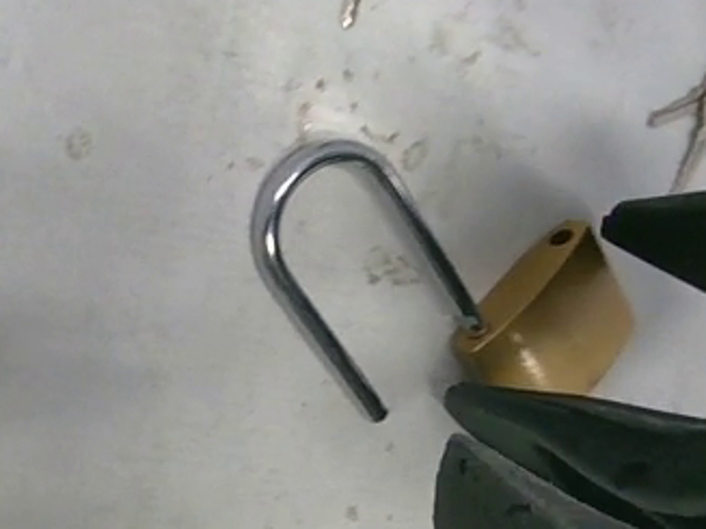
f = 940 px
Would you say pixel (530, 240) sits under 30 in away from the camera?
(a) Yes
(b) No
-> a
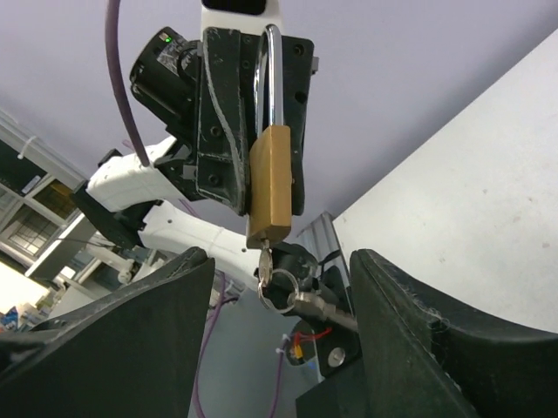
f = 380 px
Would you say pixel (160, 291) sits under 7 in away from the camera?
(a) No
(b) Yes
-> b
